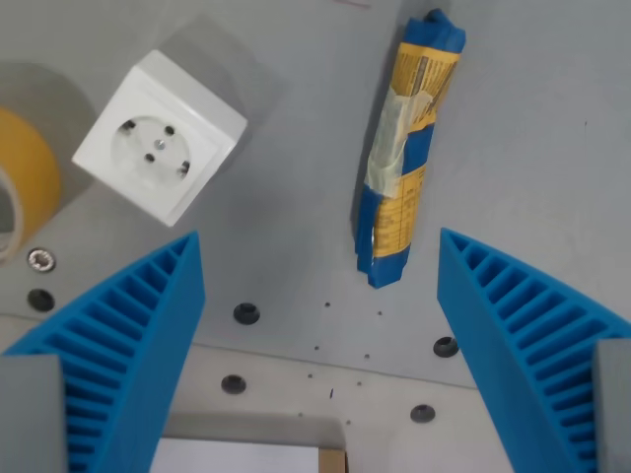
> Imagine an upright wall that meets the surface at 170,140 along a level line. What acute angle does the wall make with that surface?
about 64°
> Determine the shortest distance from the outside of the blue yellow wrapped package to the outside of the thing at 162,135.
about 7.3cm
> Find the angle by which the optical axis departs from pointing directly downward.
about 25°
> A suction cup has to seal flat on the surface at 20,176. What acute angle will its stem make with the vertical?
about 88°
